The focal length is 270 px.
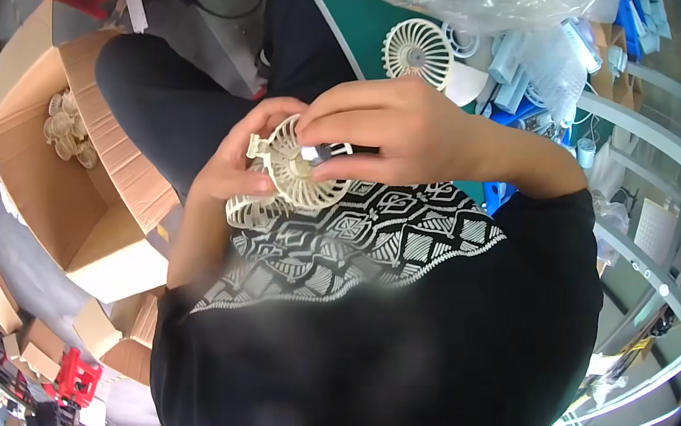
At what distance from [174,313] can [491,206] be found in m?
0.491

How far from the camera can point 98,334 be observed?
2.183ft

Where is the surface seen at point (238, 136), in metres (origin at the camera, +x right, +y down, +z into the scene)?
(-0.098, -0.074, 0.244)

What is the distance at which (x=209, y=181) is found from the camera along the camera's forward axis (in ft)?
0.873

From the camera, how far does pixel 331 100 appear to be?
0.171 meters

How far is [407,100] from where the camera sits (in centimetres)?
15.1

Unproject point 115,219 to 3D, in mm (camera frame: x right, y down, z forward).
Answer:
(-895, 38, 821)

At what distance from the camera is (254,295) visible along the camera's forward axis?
0.848 ft

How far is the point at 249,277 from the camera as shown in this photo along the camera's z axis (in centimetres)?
27.5

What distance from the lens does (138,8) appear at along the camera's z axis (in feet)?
1.608

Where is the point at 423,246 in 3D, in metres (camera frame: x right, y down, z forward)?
(0.079, 0.032, 0.251)

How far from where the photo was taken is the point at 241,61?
0.787m

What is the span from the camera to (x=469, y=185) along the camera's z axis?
1.355 ft
